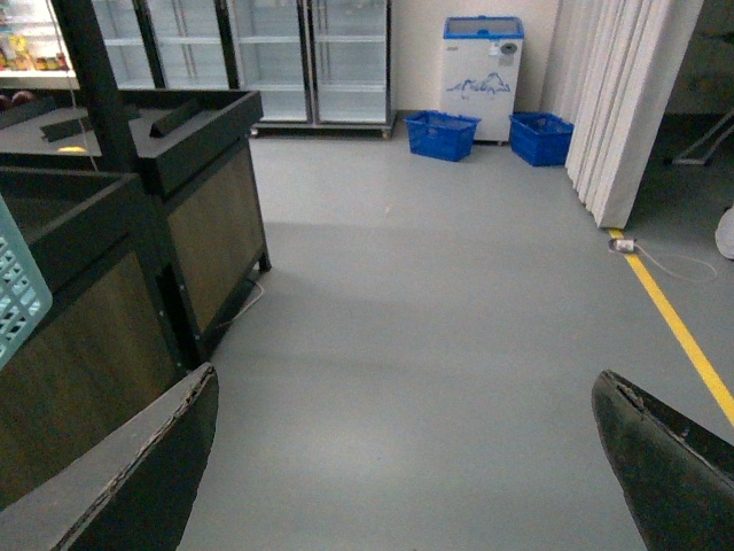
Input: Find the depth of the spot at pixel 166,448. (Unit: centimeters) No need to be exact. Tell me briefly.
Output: The distance between the lens and the spot at pixel 166,448 is 8 cm.
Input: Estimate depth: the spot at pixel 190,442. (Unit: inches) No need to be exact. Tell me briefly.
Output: Measured from the camera, the spot at pixel 190,442 is 3 in away.
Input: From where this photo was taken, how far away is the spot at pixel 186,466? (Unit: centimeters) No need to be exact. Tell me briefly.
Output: From the viewpoint of this photo, the spot at pixel 186,466 is 8 cm away.
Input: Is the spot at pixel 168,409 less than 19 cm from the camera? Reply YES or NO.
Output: YES
